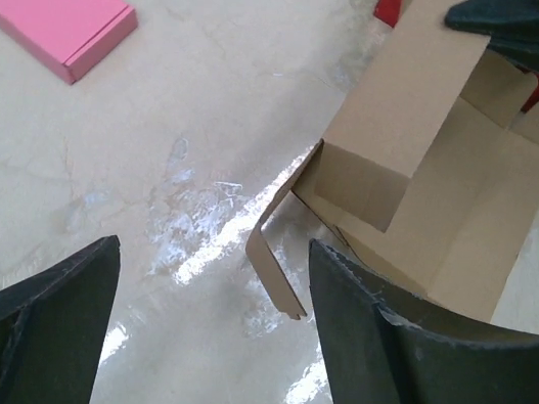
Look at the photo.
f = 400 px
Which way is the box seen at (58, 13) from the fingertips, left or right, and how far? 14.4cm to the left
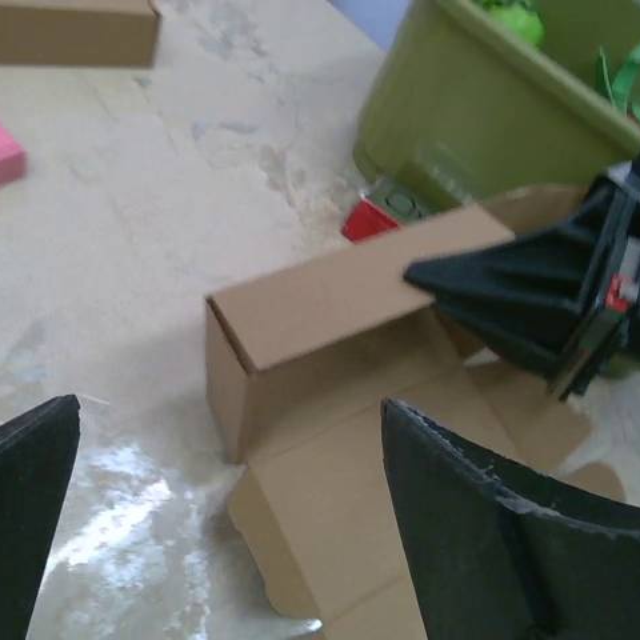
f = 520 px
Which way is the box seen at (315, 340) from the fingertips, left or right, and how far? 3.6cm to the right
